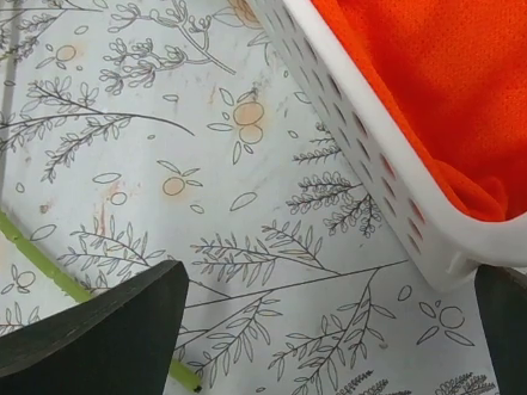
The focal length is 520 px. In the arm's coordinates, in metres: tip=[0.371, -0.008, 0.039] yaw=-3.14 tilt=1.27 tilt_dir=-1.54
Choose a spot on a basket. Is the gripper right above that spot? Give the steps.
Basket: at (452, 241)
Going straight down, the gripper lands at: (339, 302)
Gap right in the picture: about 0.028 m
Gap up in the picture: about -0.007 m (as if seen from straight overhead; perspective puts the point's pixel above the landing spot)
Picture right, in the arm's axes = (cos(yaw), sin(yaw)) = (cos(-3.14), sin(-3.14)) = (-1.000, -0.002)
Picture up, in the arm's axes = (-sin(yaw), cos(yaw)) = (0.002, -1.000)
Move = gap right * picture right + gap up * picture up = 0.028 * (-1.000, -0.002) + (-0.007) * (0.002, -1.000) = (-0.028, 0.007) m
New position = tip + move = (0.371, -0.008) + (-0.028, 0.007) = (0.343, -0.001) m
Distance to move = sqrt((-0.028)^2 + 0.007^2) = 0.029 m
Lined up (within 0.02 m)? 0.029 >= 0.02, so no
